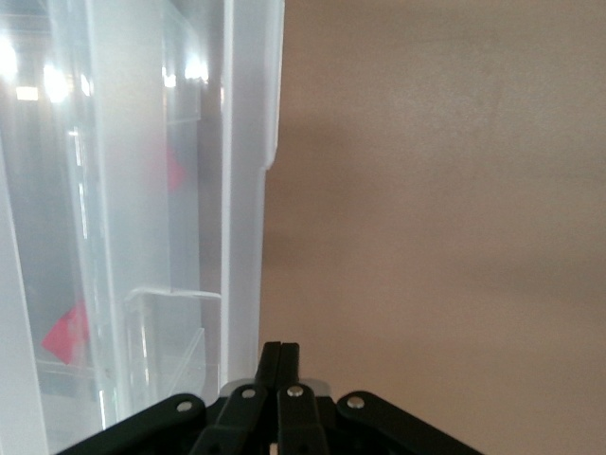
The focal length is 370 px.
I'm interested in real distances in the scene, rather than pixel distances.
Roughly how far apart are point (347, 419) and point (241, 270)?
0.431 feet

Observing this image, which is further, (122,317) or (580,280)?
(580,280)

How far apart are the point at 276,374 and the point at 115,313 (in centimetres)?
19.0

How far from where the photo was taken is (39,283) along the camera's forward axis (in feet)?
1.042

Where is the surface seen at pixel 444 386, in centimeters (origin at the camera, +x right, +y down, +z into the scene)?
(12.9, 14.6, 33.8)

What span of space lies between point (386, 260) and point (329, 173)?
0.088 meters

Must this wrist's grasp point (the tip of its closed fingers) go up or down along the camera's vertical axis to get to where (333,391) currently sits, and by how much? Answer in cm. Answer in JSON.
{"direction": "down", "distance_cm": 9.9}

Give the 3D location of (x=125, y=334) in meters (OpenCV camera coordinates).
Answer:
(-0.135, 0.079, 0.273)

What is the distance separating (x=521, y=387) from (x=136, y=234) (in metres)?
0.358

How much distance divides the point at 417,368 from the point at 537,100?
0.798 feet

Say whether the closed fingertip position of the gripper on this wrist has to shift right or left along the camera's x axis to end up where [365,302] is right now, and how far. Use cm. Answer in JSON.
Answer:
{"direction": "right", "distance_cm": 6.4}

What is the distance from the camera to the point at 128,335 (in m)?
0.274

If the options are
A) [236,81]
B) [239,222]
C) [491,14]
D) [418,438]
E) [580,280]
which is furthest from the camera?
[580,280]

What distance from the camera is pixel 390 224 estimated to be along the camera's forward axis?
0.304 m

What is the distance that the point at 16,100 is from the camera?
0.281m

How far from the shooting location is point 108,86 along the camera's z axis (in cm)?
25.6

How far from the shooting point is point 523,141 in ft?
0.900

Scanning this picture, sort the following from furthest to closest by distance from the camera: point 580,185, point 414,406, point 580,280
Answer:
point 414,406, point 580,280, point 580,185

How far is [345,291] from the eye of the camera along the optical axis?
0.325 meters

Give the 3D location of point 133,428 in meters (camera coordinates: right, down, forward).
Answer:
(-0.047, 0.055, 0.100)

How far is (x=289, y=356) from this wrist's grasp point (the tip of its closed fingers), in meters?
0.021

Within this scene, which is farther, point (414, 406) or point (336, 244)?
point (414, 406)

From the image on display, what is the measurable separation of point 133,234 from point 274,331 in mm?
152

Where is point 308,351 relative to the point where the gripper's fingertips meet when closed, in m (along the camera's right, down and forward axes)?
(0.013, 0.056, 0.182)

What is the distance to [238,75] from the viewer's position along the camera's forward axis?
18.4 centimetres

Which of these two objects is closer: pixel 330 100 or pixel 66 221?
pixel 330 100

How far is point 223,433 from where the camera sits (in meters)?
0.091
